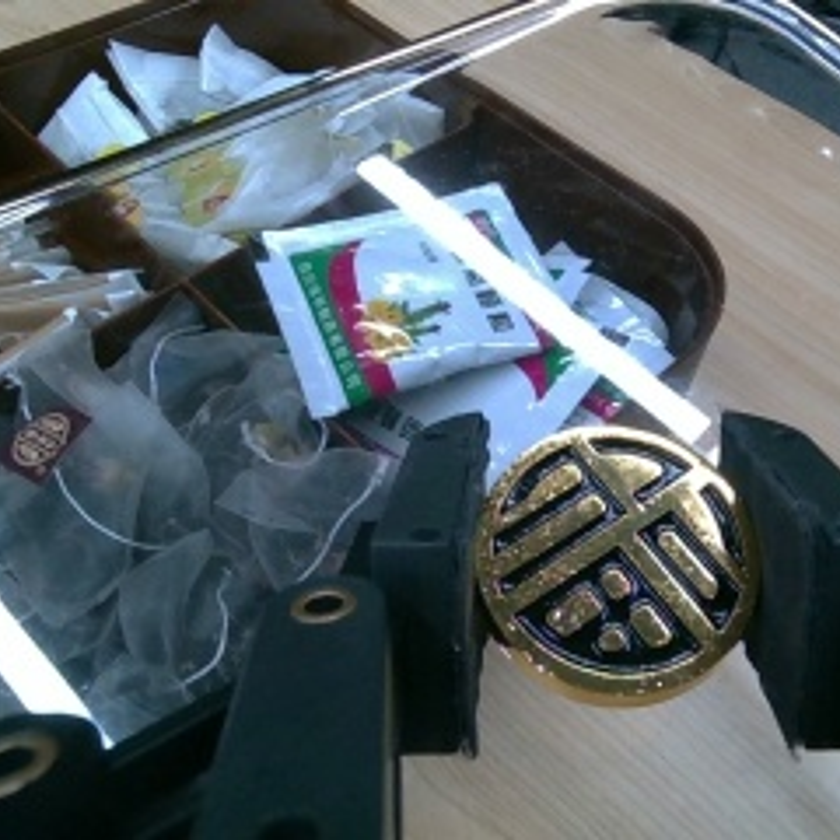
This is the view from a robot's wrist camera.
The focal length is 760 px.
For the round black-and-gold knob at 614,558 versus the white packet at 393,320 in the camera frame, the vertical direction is down.
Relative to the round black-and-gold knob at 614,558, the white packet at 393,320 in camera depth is farther.
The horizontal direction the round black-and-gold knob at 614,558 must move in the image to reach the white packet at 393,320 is left.
